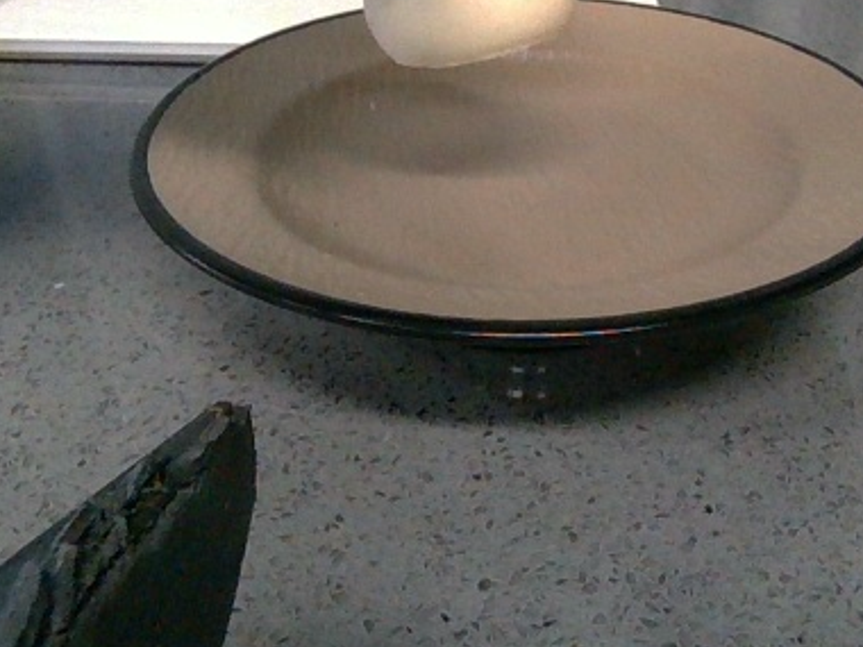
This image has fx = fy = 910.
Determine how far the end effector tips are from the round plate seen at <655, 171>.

8.0 inches

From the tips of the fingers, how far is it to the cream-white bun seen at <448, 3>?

7.4 inches

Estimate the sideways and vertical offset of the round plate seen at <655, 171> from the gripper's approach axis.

right 1.3 inches, down 2.5 inches

